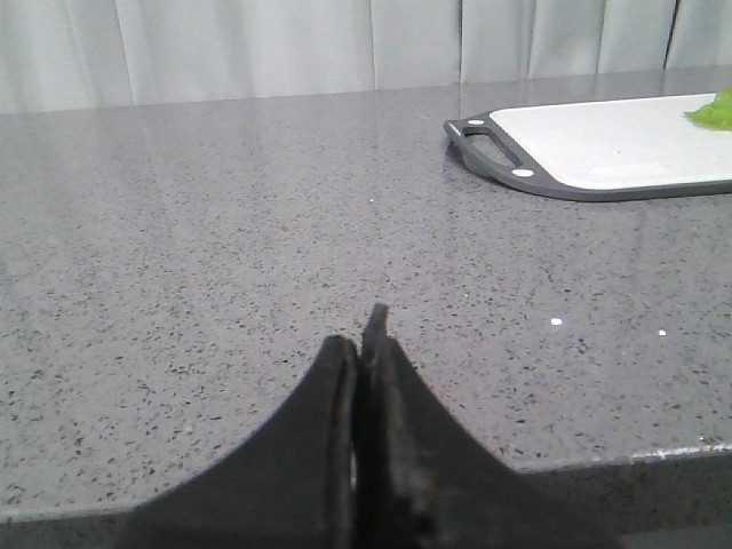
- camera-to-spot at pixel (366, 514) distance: 9.0 centimetres
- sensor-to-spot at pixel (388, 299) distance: 27.9 centimetres
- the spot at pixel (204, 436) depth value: 20.4 centimetres
